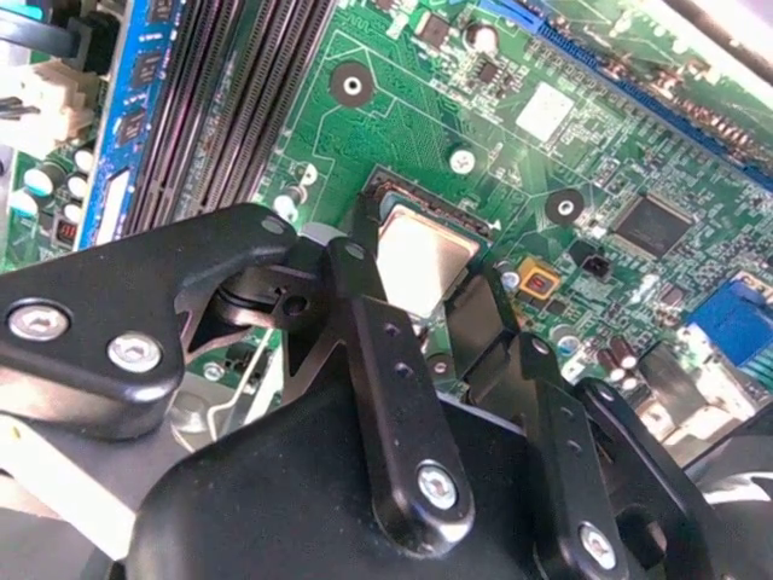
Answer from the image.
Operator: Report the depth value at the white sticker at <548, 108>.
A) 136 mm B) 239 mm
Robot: A
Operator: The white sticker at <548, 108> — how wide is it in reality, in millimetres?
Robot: 12 mm
